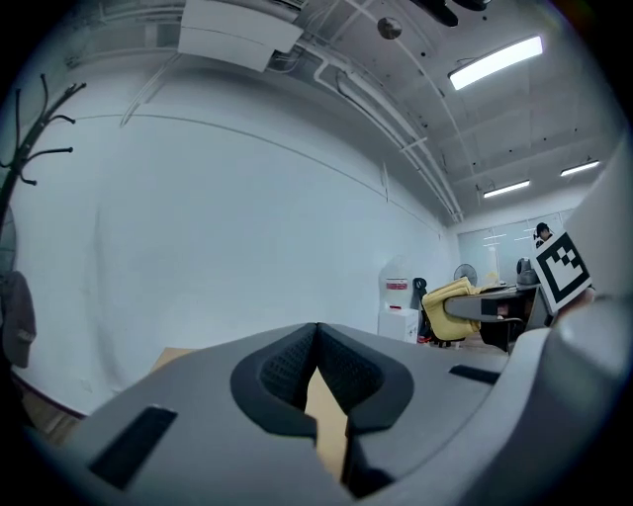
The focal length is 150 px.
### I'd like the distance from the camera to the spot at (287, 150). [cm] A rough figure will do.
111 centimeters or so.

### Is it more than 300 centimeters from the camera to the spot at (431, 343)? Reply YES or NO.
NO

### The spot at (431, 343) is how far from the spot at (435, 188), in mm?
Estimated: 2731 millimeters.

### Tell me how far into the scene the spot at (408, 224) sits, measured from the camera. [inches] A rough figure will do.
Somewhere near 84 inches.

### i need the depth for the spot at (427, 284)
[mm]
2297 millimeters from the camera.

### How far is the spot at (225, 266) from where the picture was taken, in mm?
About 762 millimeters.

